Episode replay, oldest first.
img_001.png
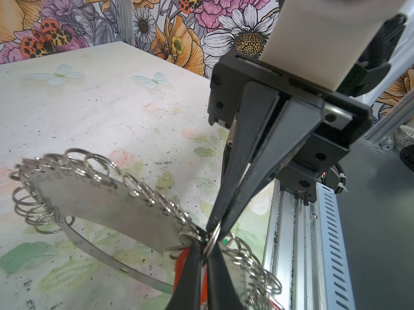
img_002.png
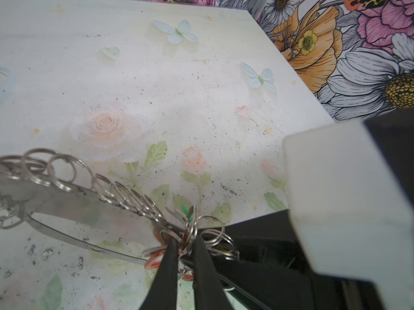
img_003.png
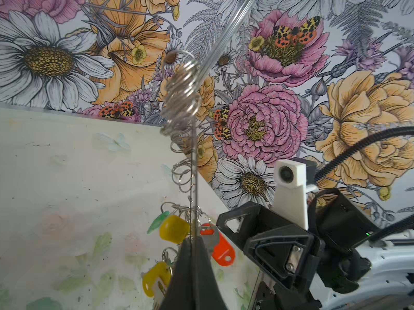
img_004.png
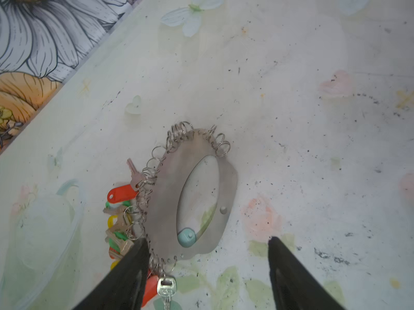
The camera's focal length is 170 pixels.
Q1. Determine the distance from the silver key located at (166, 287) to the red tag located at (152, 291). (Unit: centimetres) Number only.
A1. 2.3

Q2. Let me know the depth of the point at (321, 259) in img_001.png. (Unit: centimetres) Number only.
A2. 28.2

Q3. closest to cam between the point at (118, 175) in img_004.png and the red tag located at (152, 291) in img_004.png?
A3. red tag located at (152, 291) in img_004.png

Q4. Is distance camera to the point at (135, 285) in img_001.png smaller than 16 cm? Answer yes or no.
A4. no

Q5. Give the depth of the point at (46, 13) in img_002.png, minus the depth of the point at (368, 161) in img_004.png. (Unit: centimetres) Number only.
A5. 11.0

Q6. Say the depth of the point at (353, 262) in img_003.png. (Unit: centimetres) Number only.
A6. 27.9

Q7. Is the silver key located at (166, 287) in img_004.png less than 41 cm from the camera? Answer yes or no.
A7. yes

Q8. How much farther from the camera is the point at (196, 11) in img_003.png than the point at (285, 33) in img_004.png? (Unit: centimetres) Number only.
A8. 38.7

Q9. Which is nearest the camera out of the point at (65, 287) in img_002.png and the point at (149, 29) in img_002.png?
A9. point at (65, 287) in img_002.png

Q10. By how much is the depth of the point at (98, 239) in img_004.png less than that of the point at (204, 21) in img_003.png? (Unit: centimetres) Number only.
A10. 39.6

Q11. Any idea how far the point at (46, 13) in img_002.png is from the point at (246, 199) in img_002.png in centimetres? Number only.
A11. 50.1

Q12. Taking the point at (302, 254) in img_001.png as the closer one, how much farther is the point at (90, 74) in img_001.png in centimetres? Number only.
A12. 20.2

